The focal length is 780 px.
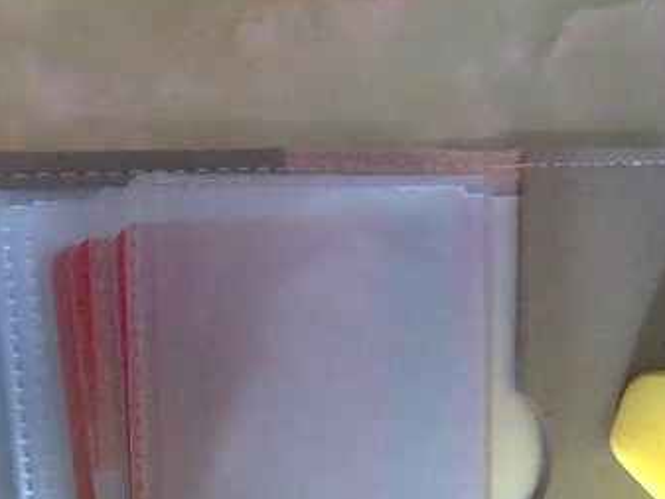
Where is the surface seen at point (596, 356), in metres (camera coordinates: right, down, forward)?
(0.048, 0.020, 0.147)

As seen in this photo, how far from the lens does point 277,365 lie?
3.86 inches

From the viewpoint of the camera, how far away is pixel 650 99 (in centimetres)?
15.5

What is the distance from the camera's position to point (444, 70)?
131 mm

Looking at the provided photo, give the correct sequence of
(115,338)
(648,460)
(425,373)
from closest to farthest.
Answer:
(115,338), (425,373), (648,460)

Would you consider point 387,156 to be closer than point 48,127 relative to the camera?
No

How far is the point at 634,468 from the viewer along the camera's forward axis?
0.451 ft

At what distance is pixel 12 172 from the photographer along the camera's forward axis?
9.7 cm

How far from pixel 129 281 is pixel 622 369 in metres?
0.100

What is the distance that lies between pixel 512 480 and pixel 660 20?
0.090 meters

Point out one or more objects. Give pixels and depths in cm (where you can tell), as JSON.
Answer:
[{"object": "red-edged credit cards", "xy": [95, 425], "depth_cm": 9.0}, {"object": "clear sleeve", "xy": [306, 444]}]

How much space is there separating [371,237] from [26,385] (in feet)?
0.159

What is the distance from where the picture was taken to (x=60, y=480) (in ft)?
0.295

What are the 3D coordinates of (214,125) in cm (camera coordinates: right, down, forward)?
(-1.7, -1.7, 11.1)

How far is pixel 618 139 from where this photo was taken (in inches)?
5.94

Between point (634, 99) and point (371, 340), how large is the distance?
79mm

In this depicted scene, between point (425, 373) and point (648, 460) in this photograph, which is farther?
point (648, 460)

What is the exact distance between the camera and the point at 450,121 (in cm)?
13.2
